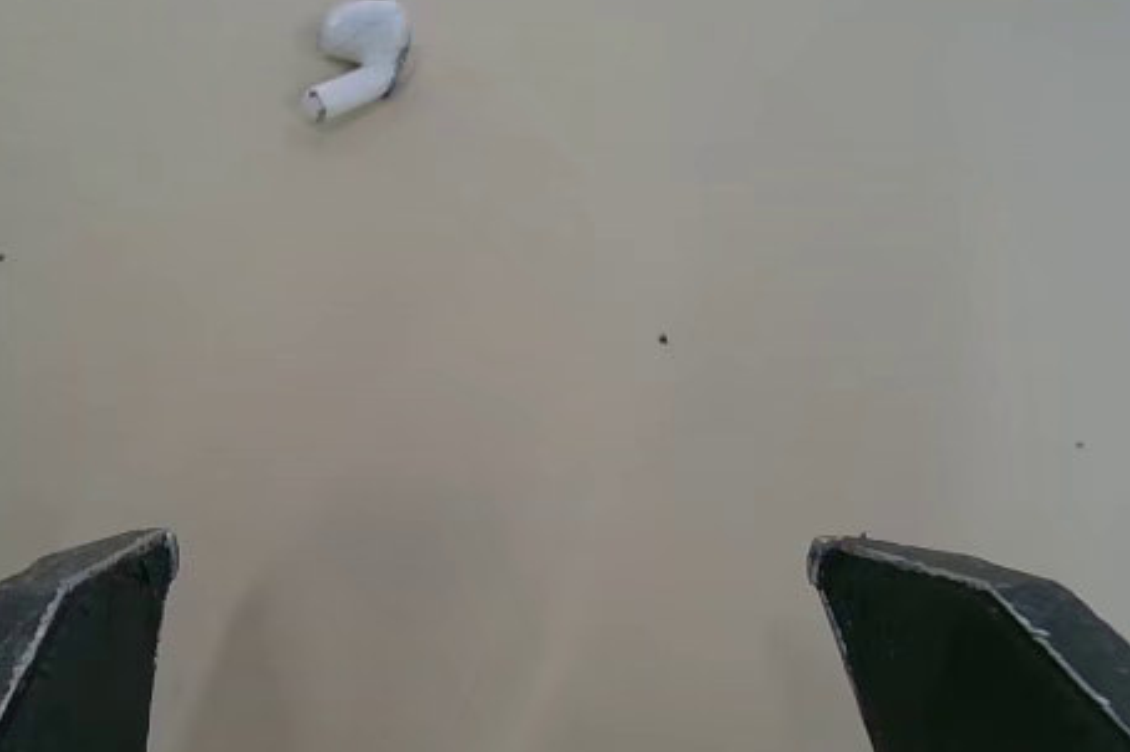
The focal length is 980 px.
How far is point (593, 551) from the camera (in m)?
0.133
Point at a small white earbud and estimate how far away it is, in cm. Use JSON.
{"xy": [359, 51], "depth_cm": 17.7}
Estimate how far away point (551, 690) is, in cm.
12.2
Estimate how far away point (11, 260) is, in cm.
14.2
